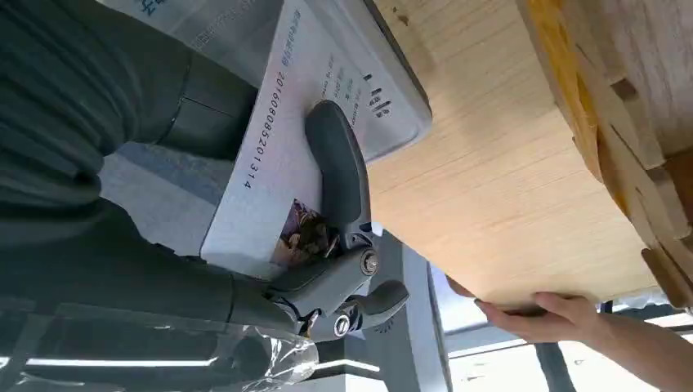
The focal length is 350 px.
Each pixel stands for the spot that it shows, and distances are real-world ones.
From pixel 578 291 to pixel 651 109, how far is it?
403 mm

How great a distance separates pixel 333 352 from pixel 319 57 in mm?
2951

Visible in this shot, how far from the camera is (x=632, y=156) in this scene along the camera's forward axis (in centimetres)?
9.2

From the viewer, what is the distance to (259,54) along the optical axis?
0.135 m

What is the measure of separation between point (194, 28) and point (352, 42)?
5.7cm

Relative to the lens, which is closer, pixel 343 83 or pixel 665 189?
pixel 665 189

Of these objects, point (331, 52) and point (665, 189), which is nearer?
point (665, 189)

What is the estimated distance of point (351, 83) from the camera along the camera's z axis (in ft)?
0.476

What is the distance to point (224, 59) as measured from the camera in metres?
0.136

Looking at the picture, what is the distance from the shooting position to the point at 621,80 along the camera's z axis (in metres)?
0.078

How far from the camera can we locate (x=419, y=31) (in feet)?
0.526

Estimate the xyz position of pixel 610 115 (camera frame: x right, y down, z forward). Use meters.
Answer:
(0.070, -0.022, 0.093)

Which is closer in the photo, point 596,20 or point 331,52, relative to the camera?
point 596,20

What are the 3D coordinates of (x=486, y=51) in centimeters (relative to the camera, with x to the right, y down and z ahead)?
(6.7, -7.1, 16.9)

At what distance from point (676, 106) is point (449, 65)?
90 millimetres

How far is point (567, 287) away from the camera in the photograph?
433 mm

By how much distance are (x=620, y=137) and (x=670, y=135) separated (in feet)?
0.178

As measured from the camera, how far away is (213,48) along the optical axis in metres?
0.132

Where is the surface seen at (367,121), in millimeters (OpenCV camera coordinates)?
(9, -36, 163)

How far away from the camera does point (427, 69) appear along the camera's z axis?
17.6 centimetres
